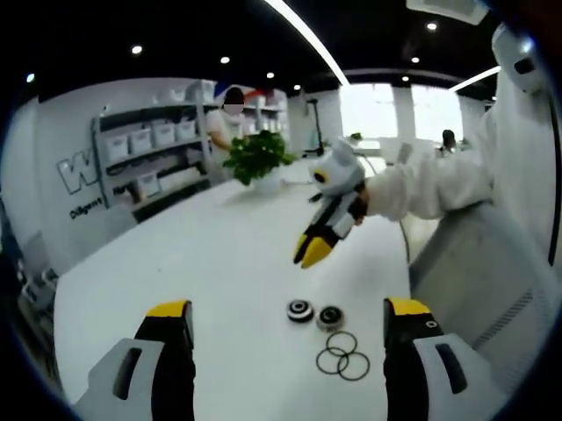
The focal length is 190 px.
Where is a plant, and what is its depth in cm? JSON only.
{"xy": [256, 153], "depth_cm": 80.4}
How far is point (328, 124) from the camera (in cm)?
470.4
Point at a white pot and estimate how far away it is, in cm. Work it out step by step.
Location: (268, 184)
Endpoints: (256, 190), (280, 177)
Apparent span = √((280 − 256)² + (190 − 177)²) = 27 px
Physical span ≈ 13.5 cm
Distance from the camera = focal length × physical span / apparent span = 190 × 13.5 / 27 = 95.0 cm
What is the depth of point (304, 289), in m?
0.328
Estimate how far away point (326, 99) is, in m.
4.471
